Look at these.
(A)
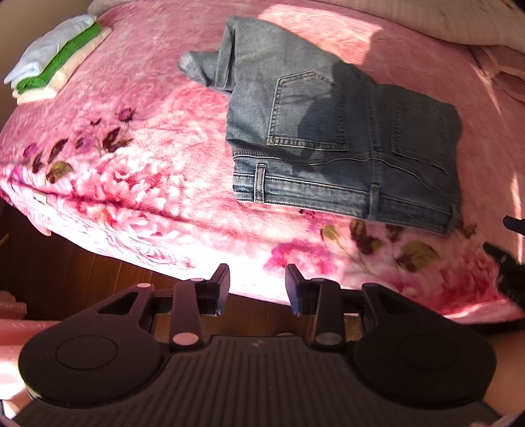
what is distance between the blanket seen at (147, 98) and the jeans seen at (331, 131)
About 34.8 centimeters.
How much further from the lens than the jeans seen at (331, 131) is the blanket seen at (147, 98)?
About 8.5 centimeters.
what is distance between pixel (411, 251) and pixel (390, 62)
About 43.0 centimeters.
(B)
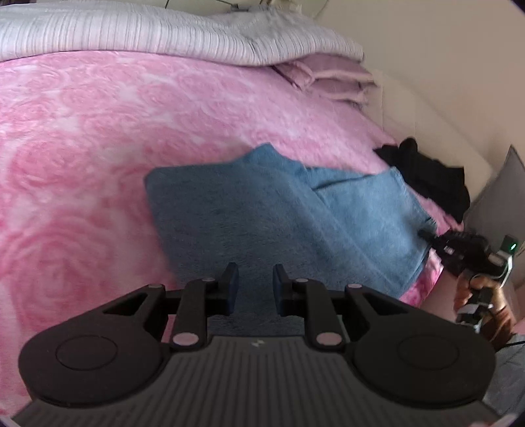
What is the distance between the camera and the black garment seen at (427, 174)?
About 61.3 centimeters.
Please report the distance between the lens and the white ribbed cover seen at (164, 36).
About 51.3 centimeters.
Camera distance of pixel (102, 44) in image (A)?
About 52.5 centimeters.
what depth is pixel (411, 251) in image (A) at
About 29.8 centimeters.
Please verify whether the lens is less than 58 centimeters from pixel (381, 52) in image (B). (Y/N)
N.
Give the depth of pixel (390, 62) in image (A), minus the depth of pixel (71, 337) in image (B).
38.7 centimeters.
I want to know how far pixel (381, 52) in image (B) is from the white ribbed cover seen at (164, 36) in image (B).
About 112.2 centimeters.
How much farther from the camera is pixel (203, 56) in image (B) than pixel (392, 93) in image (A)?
26.1 centimeters.
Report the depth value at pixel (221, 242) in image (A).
About 31.2 centimeters.
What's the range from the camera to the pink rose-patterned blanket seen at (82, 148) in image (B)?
About 23.2 centimeters.
